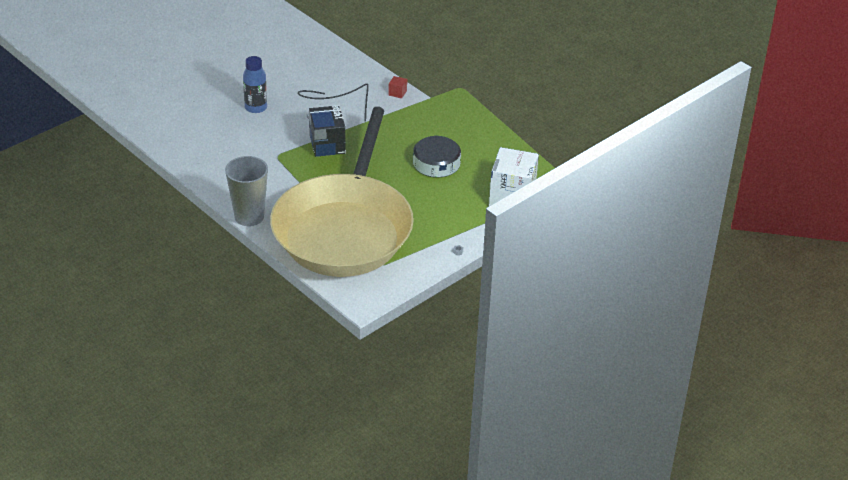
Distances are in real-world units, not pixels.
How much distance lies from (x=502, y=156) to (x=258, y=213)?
0.430m

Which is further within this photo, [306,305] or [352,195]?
[306,305]

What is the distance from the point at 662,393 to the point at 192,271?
141.7 centimetres

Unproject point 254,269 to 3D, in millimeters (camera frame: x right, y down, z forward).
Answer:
(-405, 71, 3764)

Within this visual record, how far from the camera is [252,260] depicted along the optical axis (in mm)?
3788

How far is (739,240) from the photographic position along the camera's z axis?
3893 millimetres

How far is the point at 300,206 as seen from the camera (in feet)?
8.884

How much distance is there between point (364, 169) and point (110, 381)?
1035 mm

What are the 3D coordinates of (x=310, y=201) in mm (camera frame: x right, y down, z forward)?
(-196, -66, 2719)

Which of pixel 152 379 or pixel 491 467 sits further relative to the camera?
pixel 152 379

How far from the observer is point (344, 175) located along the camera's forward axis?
272.8 cm

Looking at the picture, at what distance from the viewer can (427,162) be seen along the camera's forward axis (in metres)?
2.781

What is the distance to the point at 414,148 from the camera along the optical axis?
9.218ft

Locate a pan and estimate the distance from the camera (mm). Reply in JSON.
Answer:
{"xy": [343, 218], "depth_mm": 2703}

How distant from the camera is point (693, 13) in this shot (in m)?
4.669

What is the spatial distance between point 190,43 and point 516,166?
30.87 inches

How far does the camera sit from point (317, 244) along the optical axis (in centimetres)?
265.0

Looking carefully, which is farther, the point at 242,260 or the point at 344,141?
the point at 242,260
